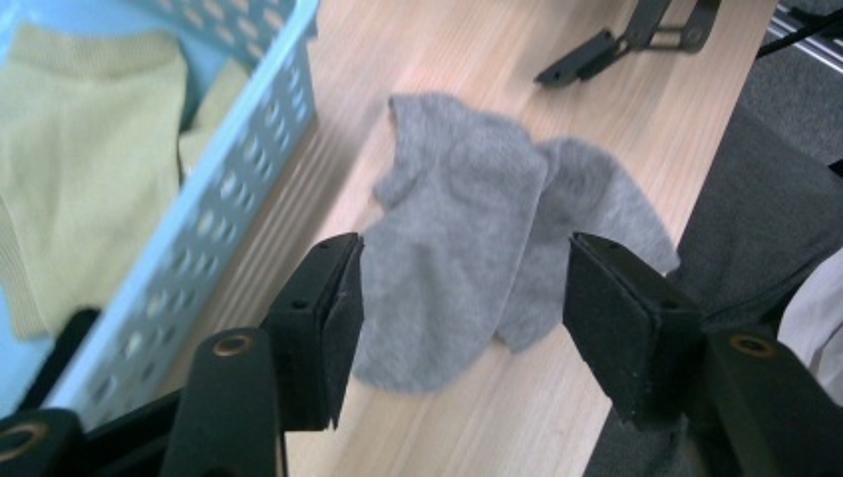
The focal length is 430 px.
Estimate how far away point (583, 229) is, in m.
0.217
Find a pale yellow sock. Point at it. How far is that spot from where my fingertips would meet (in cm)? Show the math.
Where the fingertips would meet: at (458, 267), depth ≈ 11.4 cm
Pale yellow sock: at (92, 90), depth ≈ 18.3 cm
Forward = object depth - fingertip depth = 18.3 - 11.4 = 6.9 cm
Right of the fingertips ≈ -15.1 cm
Down from the fingertips ≈ -7.1 cm
Distance = sqrt(forward^2 + right^2 + down^2) = sqrt(6.9^2 + (-15.1)^2 + (-7.1)^2) = 18.1 cm
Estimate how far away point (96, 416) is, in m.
0.135
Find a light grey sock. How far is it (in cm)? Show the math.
Pixel: (458, 193)
Opposite edges: (418, 391), (473, 112)
Apparent size = sqrt((473 - 418)^2 + (391 - 112)^2) = 284 px
True size ≈ 13.9 cm
Distance from the camera = focal length * true size / apparent size = 430 * 13.9 / 284 = 21.0 cm
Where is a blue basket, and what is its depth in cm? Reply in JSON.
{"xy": [259, 32], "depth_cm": 16.9}
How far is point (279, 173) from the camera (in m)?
0.200
